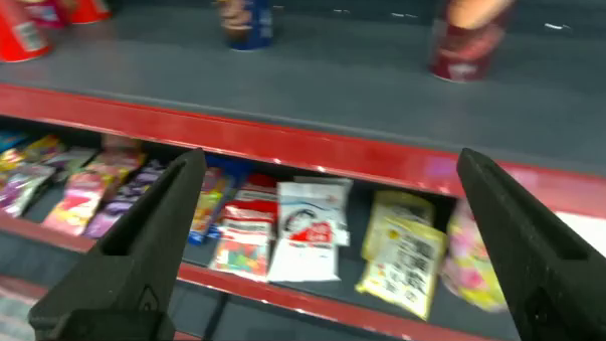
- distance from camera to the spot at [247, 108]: 35.7 cm
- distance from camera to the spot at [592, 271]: 7.3 cm
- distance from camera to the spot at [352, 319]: 65.6 cm
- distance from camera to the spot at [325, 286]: 65.8 cm
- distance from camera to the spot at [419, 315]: 61.3 cm
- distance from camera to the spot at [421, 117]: 34.4 cm
